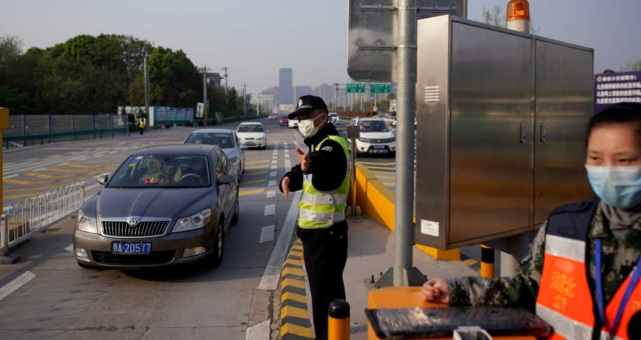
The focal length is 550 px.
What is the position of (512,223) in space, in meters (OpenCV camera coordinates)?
(1.65, 0.46, 4.84)

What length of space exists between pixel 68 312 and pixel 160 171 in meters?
2.90

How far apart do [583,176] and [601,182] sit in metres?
4.28

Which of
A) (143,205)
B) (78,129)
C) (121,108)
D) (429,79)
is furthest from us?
(121,108)

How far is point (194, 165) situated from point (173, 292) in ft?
8.30

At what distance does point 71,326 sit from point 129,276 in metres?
1.69

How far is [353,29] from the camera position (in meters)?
4.77

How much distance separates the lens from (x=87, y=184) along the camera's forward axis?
15.4 metres

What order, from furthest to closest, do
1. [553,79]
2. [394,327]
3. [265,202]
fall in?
[265,202] → [553,79] → [394,327]

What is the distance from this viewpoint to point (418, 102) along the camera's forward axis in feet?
13.7

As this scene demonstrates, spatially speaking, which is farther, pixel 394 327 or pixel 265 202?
pixel 265 202

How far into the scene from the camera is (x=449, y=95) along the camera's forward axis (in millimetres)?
4036

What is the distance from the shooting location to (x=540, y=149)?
5.08m

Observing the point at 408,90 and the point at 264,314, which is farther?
the point at 264,314

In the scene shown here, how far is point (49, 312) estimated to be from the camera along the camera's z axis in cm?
556

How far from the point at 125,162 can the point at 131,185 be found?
0.72 m

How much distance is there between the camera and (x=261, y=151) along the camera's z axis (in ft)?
89.8

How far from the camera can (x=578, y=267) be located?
1.95 meters

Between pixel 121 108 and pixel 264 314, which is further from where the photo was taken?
pixel 121 108

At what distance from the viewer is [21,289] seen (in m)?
6.25

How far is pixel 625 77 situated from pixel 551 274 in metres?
22.1

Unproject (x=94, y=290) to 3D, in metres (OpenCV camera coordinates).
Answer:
(-2.61, 1.40, 6.27)

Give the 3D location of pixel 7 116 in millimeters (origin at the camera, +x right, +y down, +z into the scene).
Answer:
(-4426, -752, 7666)
